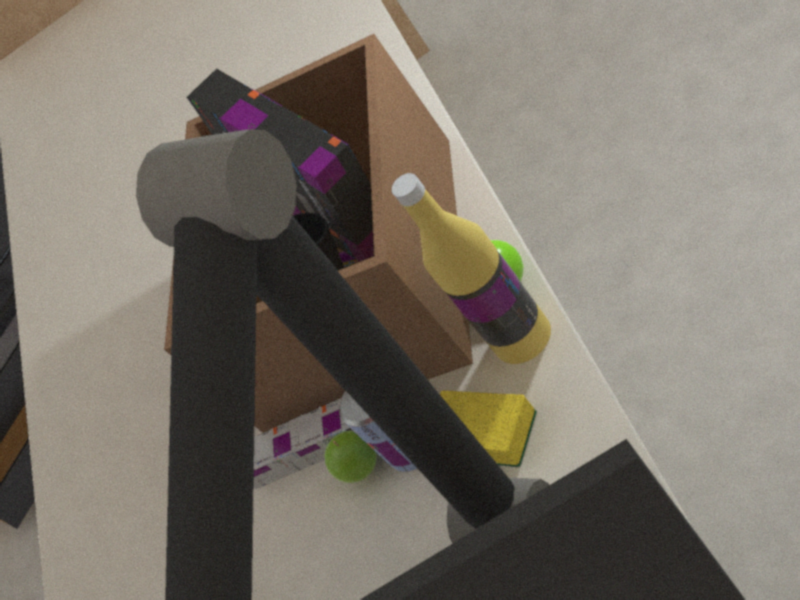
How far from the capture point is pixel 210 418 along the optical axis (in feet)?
2.687

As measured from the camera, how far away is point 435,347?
4.725ft

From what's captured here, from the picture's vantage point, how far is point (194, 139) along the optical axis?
865mm

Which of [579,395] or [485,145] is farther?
[485,145]

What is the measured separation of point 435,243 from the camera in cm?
128.8

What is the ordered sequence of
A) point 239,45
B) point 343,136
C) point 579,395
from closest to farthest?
1. point 579,395
2. point 343,136
3. point 239,45

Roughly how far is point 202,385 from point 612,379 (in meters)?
1.383

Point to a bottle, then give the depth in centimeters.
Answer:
(475,277), 131.2 centimeters

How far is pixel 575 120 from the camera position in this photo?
8.260 feet

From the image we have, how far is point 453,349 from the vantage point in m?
1.445

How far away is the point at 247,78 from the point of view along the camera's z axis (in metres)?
2.076

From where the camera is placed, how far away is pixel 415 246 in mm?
1425

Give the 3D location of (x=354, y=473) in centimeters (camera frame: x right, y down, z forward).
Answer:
(-5.4, 20.4, 141.7)

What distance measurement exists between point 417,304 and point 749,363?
83.7 centimetres

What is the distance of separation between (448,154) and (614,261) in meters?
0.664

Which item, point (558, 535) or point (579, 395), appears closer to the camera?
point (558, 535)

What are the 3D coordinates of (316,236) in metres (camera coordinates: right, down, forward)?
(-0.102, -0.078, 1.474)

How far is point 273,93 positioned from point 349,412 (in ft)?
1.644
